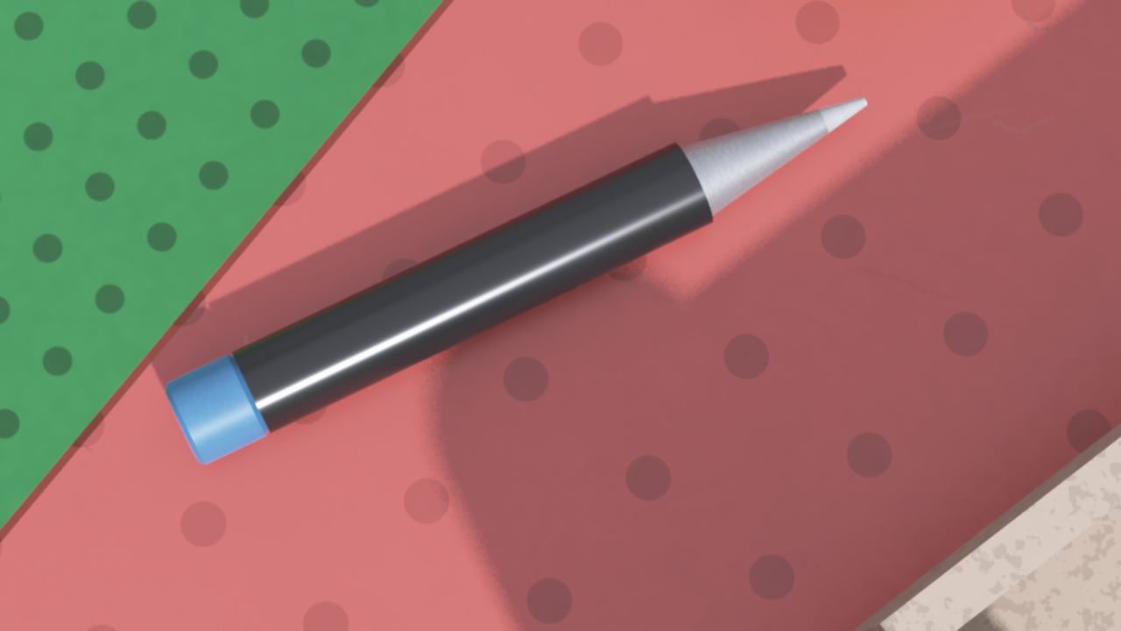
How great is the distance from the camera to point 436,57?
2.134ft

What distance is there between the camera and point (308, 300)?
25.31 inches

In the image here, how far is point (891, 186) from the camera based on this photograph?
64.9cm

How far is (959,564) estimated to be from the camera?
563 mm

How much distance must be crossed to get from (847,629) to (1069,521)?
0.082 metres

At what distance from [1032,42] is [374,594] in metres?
0.166

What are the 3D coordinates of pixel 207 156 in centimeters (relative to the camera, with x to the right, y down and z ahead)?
(-14.2, -6.4, 135.1)

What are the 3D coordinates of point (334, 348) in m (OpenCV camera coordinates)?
(-0.042, 0.006, 0.625)

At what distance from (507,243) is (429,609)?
0.232ft

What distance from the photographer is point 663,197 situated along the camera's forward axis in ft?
2.068

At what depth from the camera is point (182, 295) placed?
4.405 ft

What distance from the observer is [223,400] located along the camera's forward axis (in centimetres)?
62.3

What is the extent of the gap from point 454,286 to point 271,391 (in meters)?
0.039

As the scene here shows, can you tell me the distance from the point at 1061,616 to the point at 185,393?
6.67 inches

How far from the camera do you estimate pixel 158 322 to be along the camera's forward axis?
1341mm

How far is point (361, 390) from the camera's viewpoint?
2.077 ft

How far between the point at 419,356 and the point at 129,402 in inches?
2.24

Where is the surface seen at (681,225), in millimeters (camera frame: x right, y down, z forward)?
(23, -17, 633)
